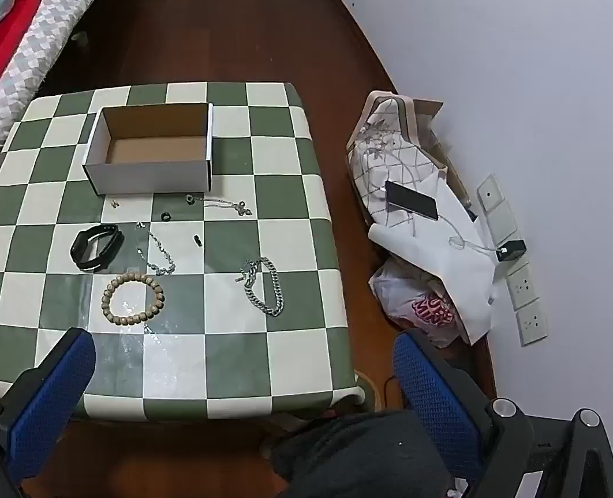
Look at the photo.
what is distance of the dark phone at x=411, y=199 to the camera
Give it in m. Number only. 0.909
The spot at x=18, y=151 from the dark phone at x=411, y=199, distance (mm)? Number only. 910
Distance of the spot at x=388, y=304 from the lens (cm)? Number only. 91.0
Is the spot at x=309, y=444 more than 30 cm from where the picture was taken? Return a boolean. true
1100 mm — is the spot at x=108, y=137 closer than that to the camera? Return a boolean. true
